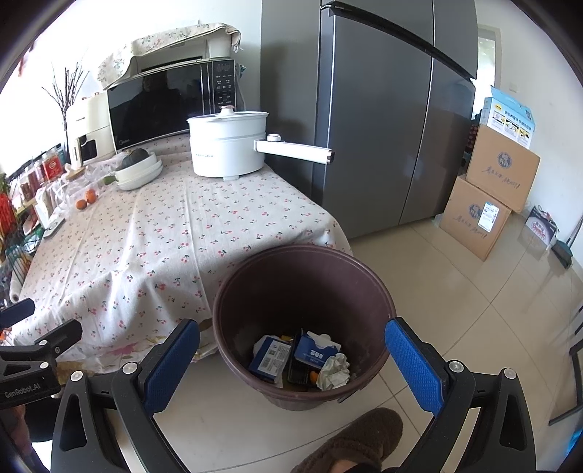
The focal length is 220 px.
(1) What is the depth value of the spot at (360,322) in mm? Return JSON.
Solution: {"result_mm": 383}
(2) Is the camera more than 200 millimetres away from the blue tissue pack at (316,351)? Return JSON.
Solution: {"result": true}
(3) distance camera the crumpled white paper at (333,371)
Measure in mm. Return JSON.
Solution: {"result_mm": 380}
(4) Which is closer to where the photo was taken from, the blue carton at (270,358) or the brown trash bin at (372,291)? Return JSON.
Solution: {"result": "brown trash bin"}
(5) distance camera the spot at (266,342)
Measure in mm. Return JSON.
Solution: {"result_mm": 438}
